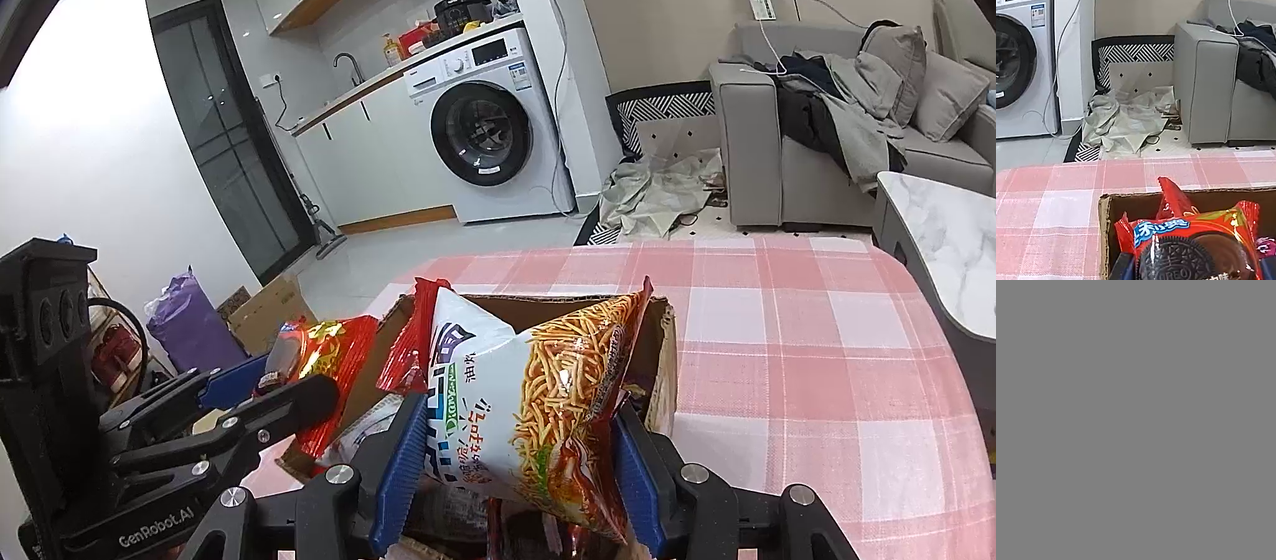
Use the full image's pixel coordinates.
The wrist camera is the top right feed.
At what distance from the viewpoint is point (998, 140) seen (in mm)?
1708

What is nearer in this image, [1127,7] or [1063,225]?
[1063,225]

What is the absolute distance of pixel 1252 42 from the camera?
4.676ft

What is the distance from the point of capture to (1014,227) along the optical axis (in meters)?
0.38

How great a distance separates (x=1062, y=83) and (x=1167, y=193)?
1445 mm

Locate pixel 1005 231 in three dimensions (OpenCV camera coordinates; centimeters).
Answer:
(-17.9, 11.3, 36.8)

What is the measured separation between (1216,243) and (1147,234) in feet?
0.10

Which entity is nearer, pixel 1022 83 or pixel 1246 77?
pixel 1246 77

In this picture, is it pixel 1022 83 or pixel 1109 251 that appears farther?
pixel 1022 83

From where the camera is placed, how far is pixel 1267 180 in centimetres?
43.3

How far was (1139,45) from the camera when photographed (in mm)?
2004

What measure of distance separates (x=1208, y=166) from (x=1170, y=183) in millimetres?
262

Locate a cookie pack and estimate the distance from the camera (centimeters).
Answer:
(1198, 273), 10.8 centimeters

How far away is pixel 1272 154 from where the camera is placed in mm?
508

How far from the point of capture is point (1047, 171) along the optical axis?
0.49 metres

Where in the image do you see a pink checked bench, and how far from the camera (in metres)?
(1020, 228), 0.373 metres

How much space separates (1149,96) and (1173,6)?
24.97 inches

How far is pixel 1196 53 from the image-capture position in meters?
1.26

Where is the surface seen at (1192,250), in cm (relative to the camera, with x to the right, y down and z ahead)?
(2.2, 4.5, 11.6)
